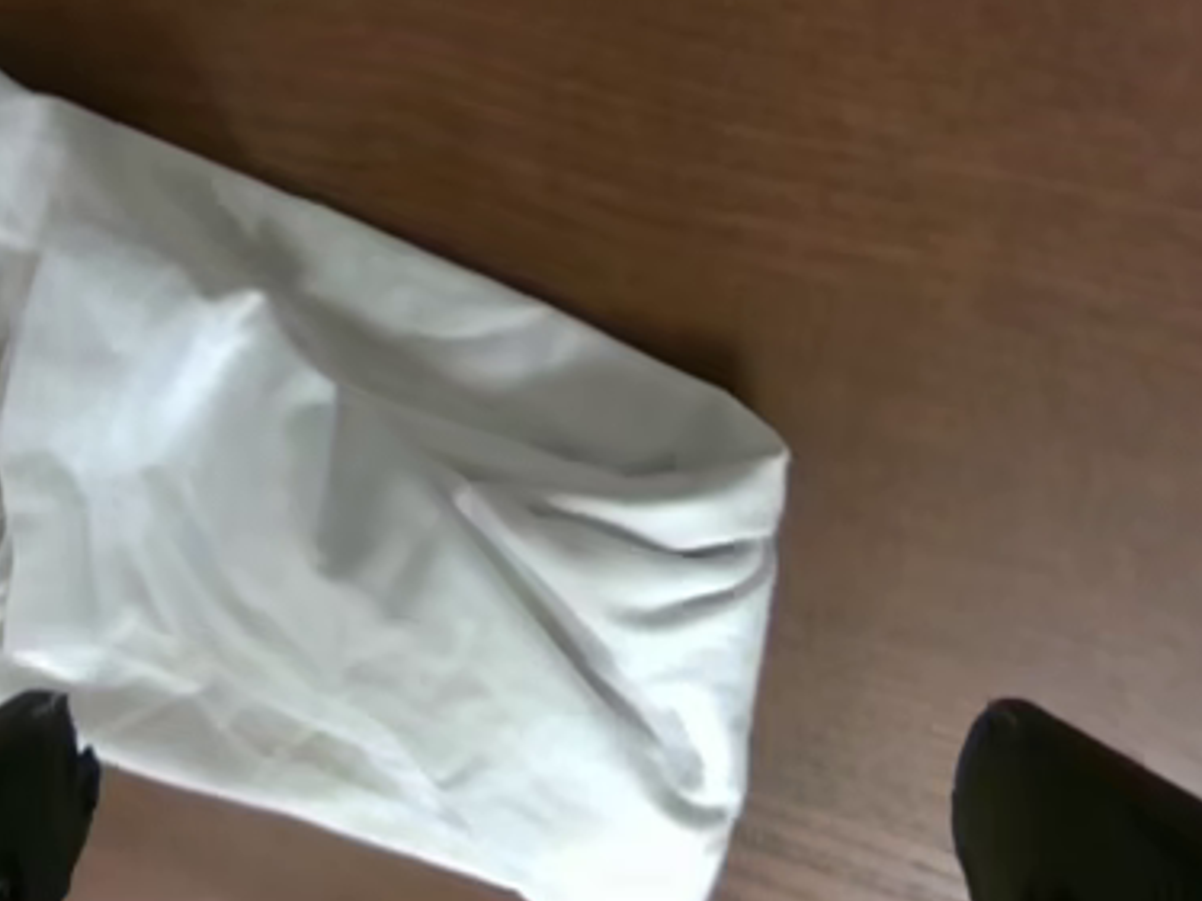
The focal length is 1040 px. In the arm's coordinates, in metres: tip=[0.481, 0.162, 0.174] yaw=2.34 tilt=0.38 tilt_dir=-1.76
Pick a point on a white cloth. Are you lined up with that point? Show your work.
White cloth: pixel (203, 466)
Going straight down, the gripper lands at: (675, 428)
Gap right in the picture ≈ -0.114 m
Gap up in the picture ≈ -0.010 m
Picture right, in the arm's axes = (cos(yaw), sin(yaw)) = (cos(2.34), sin(2.34)) = (-0.696, 0.718)
Picture up, in the arm's axes = (-sin(yaw), cos(yaw)) = (-0.718, -0.696)
Move = gap right × picture right + gap up × picture up = -0.114 × (-0.696, 0.718) + (-0.010) × (-0.718, -0.696) = (0.087, -0.075) m
Target = tip + move = (0.481, 0.162) + (0.087, -0.075) = (0.568, 0.087) m
Length of the move = √(0.087² + (-0.075)²) = 0.115 m
Lined up (within 0.02 m)? 0.115 ≥ 0.02, so no
